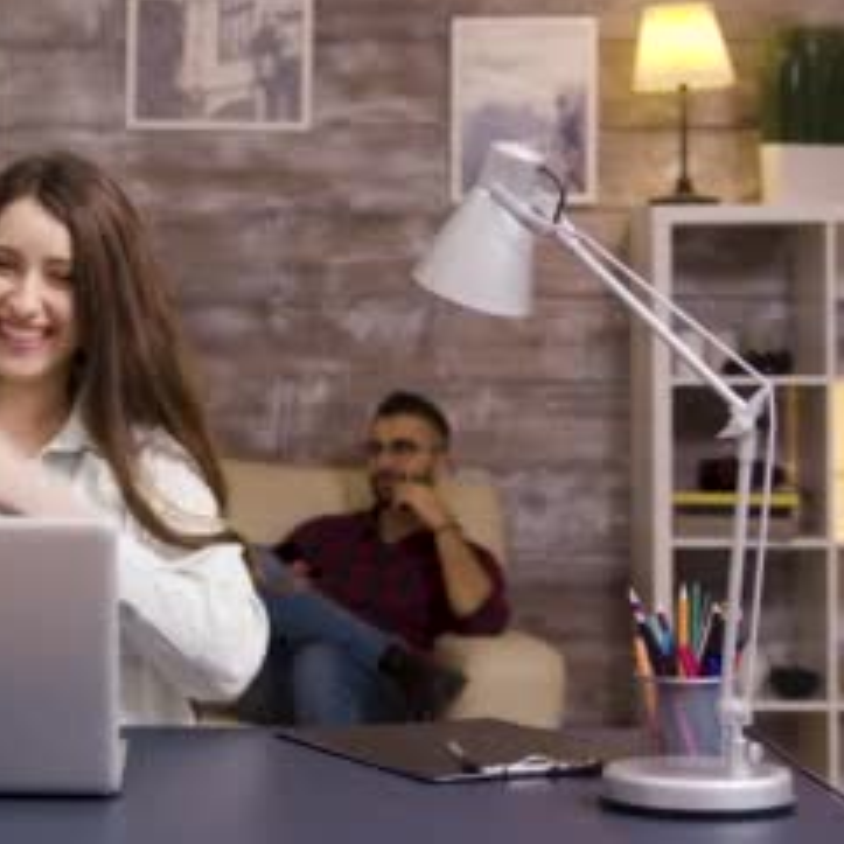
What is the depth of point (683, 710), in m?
2.59
